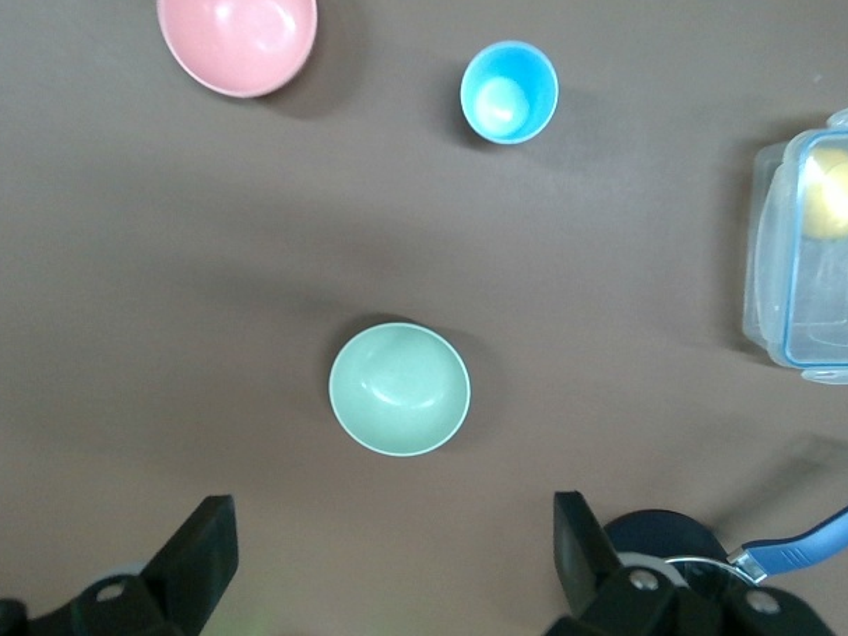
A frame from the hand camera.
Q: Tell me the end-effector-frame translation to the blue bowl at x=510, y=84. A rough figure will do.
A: right 9 centimeters / up 22 centimeters / forward 36 centimeters
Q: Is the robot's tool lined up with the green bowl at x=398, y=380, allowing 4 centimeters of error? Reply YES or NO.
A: NO
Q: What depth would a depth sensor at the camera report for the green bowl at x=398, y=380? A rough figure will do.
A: approximately 56 centimeters
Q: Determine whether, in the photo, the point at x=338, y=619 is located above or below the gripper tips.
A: below
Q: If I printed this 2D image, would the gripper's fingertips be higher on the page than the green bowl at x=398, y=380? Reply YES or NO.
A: NO
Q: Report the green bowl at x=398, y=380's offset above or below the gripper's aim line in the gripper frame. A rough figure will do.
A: down 7 centimeters
